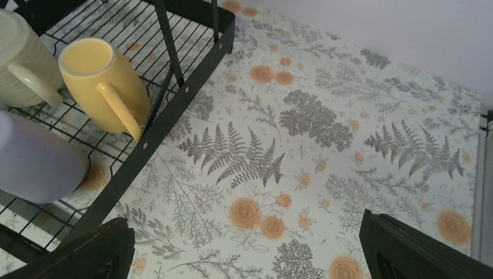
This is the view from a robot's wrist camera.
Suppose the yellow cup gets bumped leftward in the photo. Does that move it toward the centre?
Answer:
no
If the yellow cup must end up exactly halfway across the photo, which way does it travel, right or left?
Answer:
right
